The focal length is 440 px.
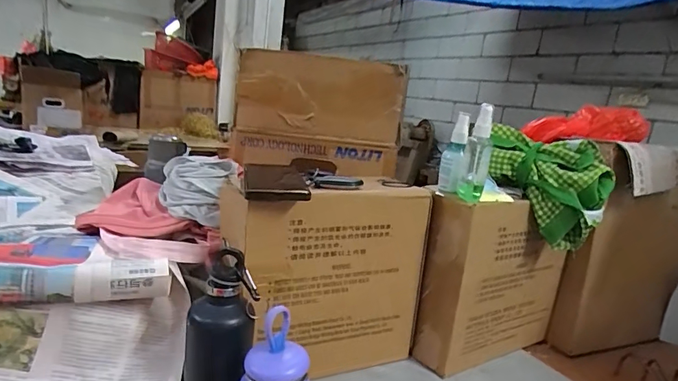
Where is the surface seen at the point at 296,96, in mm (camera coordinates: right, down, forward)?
(-84, -186, 874)

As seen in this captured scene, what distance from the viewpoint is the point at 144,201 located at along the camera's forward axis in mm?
694

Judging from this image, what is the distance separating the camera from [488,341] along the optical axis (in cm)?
72.4

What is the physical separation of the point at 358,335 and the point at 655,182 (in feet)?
1.868

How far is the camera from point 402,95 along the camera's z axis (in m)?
0.832

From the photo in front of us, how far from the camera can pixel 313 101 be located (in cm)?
90.3

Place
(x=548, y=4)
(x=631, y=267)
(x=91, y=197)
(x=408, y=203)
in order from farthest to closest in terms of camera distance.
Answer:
(x=548, y=4), (x=91, y=197), (x=631, y=267), (x=408, y=203)

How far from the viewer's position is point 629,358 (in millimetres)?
752

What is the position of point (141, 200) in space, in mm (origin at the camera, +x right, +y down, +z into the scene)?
(-312, 16, 696)

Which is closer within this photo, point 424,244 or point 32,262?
point 32,262

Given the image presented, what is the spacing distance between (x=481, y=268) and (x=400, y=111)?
0.339 metres

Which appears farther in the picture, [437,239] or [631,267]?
[631,267]

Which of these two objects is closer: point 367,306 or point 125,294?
point 125,294

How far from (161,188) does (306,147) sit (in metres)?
0.275

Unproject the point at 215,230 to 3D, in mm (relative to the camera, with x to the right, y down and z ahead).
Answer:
(-185, 60, 658)

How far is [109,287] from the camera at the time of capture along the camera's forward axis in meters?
0.460

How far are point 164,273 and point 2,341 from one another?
171mm

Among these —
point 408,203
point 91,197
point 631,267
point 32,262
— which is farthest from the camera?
point 91,197

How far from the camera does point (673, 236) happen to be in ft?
2.698

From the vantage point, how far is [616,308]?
835 mm

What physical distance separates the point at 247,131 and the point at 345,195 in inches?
13.69

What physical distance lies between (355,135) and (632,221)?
51.7 centimetres

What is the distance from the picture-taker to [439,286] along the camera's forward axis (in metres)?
0.680
